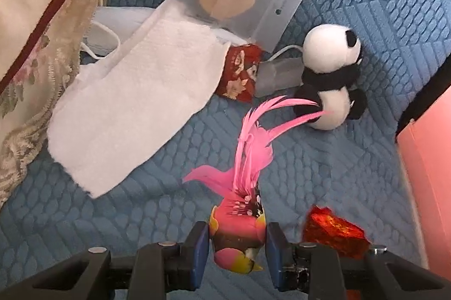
(1) How far into the scene is the pink feathered toy bird, counting from the camera?
Solution: 142 mm
(2) Quick check: width of the small red pouch at (236,85)?
Solution: 31 mm
(3) So how far away from us is the white cloth at (128,102) in this picture?
Solution: 245 mm
